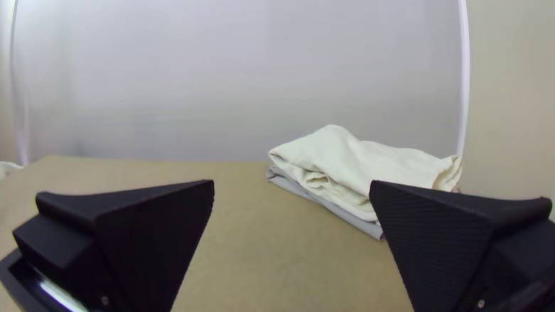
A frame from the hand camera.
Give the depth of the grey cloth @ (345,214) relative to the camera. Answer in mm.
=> 325 mm
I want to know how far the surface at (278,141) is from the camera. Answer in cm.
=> 65.7 cm
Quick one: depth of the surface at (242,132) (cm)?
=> 65.6 cm
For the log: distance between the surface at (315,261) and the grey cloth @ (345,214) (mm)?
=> 89 mm
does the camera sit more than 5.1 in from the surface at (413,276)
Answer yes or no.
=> no
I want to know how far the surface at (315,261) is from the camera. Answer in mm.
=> 263 mm
